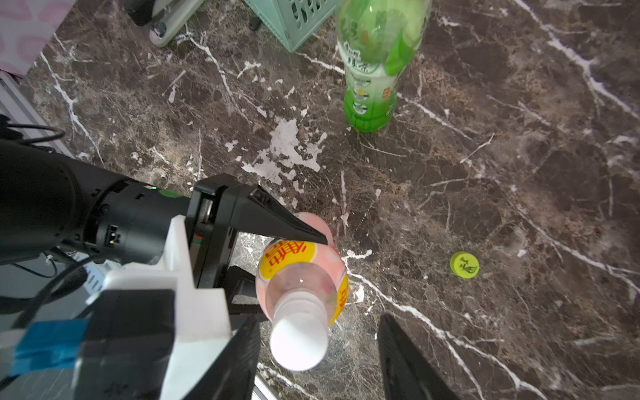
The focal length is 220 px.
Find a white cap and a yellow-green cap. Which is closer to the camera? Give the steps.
White cap: at (298, 342), depth ≈ 11.1 cm
Yellow-green cap: at (463, 263), depth ≈ 28.5 cm
Compare the depths: 11.1 < 28.5
Closer to the camera: white cap
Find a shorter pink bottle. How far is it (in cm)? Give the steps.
Pixel: (301, 274)
Edges: (291, 240), (321, 360)
Span in the image = √((321 − 291)² + (360 − 240)²) = 124 px
True span ≈ 7.5 cm
Depth = focal length × true span ÷ span in the image = 220 × 7.5 ÷ 124 = 13.3 cm
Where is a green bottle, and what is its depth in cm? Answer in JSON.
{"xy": [381, 27], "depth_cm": 14.7}
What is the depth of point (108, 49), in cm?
40.0
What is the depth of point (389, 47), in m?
0.15
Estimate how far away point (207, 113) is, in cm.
36.3
